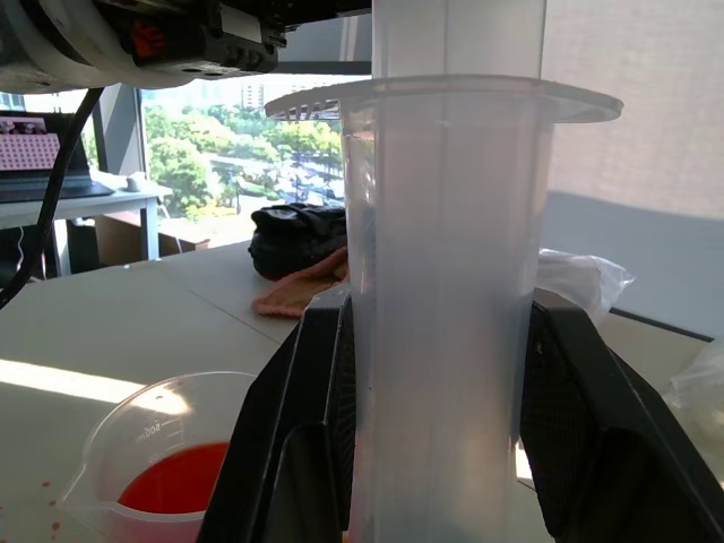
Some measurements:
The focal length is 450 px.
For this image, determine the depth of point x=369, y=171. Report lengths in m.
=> 0.075 meters.
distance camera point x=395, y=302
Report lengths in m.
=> 0.078 meters.
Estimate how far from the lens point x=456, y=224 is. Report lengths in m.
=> 0.073 meters.
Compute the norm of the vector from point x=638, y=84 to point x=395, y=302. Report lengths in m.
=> 0.772 meters.
